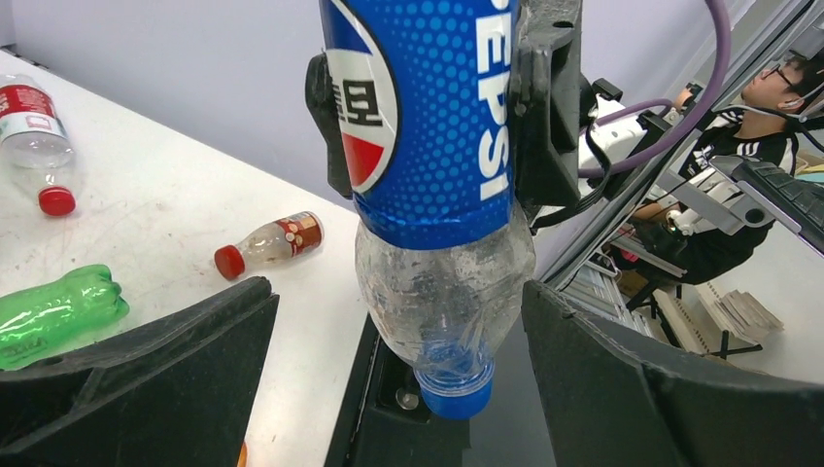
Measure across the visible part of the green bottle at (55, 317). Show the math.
True size ~ 5.4 cm
Opposite edges: (42, 285), (66, 342)
Apparent size = sqrt((66 - 42)**2 + (342 - 285)**2) = 62 px
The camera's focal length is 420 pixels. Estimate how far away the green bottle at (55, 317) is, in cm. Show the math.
Depth = focal length * true size / apparent size = 420 * 5.4 / 62 = 36.6 cm
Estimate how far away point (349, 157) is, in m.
0.107
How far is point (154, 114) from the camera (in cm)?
74.5
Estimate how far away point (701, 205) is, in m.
0.687
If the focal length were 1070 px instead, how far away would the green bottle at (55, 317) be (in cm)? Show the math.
Depth = focal length * true size / apparent size = 1070 * 5.4 / 62 = 93.2 cm
